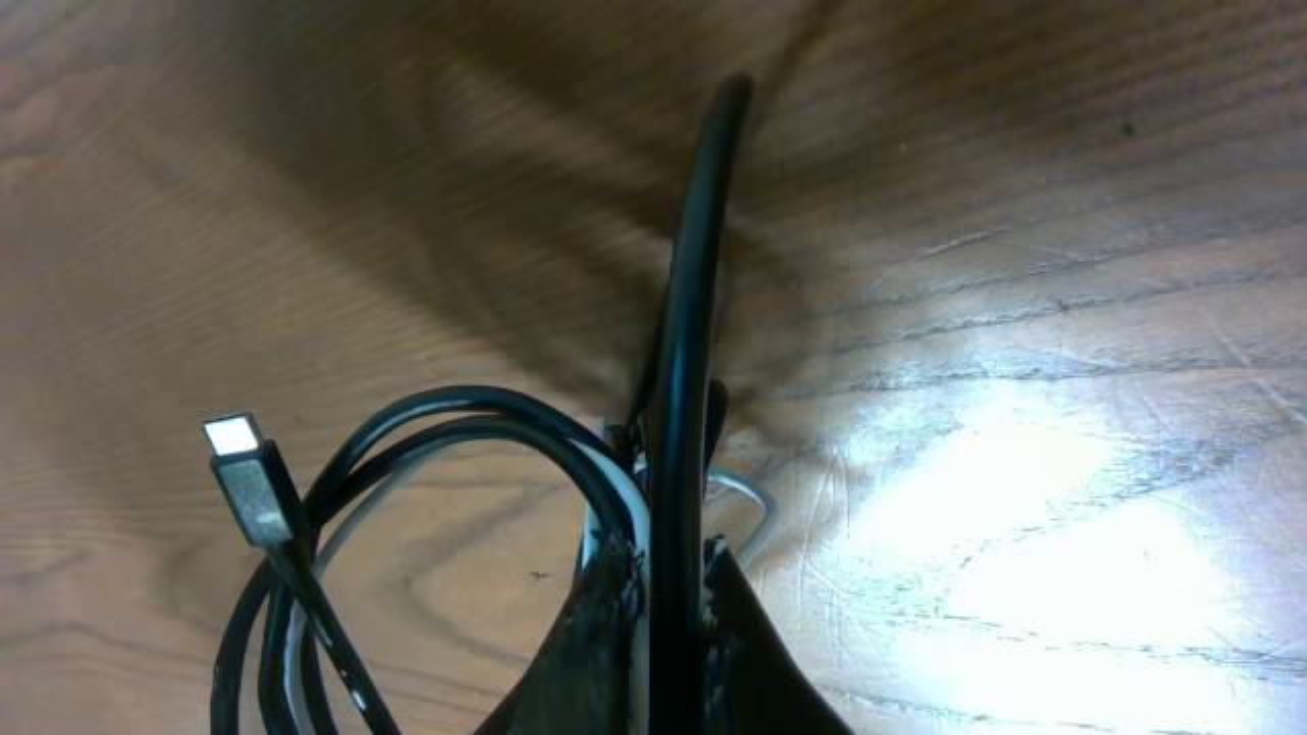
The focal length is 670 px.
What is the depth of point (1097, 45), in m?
0.113
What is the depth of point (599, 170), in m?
0.163
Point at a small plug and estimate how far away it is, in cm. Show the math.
Location: (248, 462)
Opposite edges: (225, 418), (284, 541)
Apparent size = √((284 - 225)² + (541 - 418)²) = 136 px
True size ≈ 2.4 cm
Depth = focal length · true size / apparent size = 670 · 2.4 / 136 = 11.8 cm
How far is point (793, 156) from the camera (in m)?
0.141
